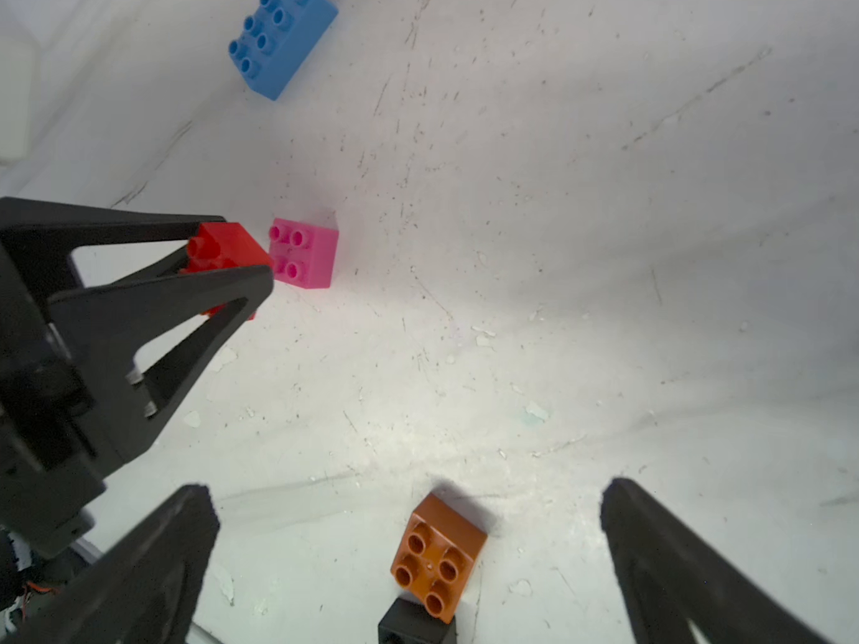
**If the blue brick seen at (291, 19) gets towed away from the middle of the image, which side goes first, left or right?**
Left.

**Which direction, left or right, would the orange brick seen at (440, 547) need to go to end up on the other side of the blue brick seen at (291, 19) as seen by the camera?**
Left.

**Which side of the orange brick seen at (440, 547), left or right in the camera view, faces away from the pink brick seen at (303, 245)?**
Right.

